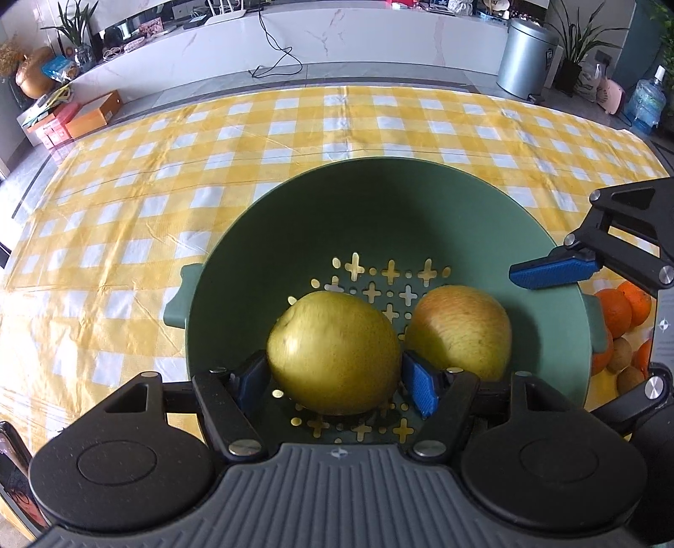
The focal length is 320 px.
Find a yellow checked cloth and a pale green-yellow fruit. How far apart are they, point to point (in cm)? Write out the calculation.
Yellow checked cloth: pixel (146, 194), depth ≈ 28.6 cm
Pale green-yellow fruit: pixel (333, 350), depth ≈ 12.0 cm
Gap across the image ≈ 23.8 cm
Depth gap = 28.6 − 12.0 = 16.6 cm
Distance = √(gap across the image² + depth gap²) = √(23.8² + 16.6²) = 29.0 cm
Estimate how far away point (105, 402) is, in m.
0.065
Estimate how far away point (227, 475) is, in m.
0.048
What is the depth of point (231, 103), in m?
0.366
